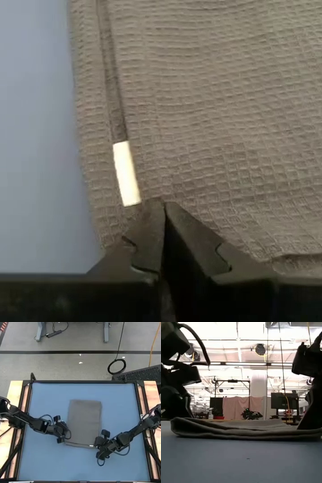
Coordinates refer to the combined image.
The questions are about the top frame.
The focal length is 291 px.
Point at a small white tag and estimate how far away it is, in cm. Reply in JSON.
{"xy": [126, 173], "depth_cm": 11.7}
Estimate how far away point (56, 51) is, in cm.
14.3
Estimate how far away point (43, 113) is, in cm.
13.1
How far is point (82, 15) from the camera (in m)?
0.142
